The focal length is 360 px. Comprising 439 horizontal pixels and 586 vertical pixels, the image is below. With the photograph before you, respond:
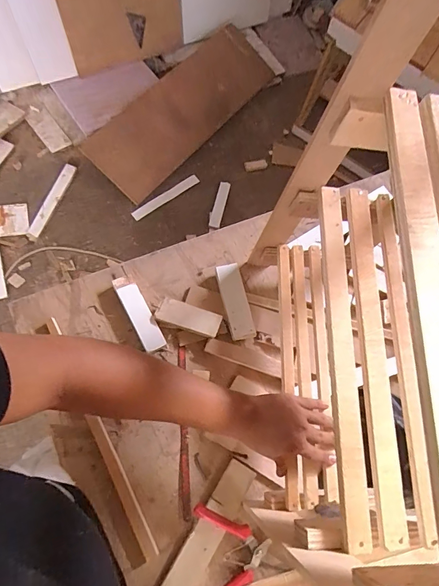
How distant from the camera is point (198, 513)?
560 millimetres

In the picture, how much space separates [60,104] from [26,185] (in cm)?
42.5

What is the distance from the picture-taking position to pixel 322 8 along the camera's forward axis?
2.042 metres

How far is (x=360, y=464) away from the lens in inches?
14.95

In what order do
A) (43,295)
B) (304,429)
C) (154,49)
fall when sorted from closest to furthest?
(304,429), (43,295), (154,49)

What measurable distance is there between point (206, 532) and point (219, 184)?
4.696ft

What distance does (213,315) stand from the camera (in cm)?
66.9

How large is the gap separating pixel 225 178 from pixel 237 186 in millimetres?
69

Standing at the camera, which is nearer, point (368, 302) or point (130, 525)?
point (368, 302)

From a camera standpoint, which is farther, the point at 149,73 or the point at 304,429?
the point at 149,73

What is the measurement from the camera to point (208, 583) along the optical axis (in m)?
0.555

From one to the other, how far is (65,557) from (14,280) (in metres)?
1.256

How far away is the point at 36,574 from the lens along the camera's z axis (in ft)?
1.051

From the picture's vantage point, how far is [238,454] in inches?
24.28

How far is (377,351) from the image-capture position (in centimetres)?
42.2

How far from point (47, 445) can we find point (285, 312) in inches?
20.55

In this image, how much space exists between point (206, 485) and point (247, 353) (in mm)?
235

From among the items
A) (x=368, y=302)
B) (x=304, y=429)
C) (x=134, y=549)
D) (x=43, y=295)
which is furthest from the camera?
(x=43, y=295)

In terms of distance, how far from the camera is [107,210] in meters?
1.577

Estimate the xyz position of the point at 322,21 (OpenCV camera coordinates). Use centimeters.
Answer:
(59.1, -155.1, 209.2)

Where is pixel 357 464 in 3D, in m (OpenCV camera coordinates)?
(0.150, 0.186, 0.379)

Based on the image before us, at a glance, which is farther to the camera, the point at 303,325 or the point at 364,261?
the point at 303,325

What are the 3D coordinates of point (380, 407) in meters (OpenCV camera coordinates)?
(0.185, 0.131, 0.402)
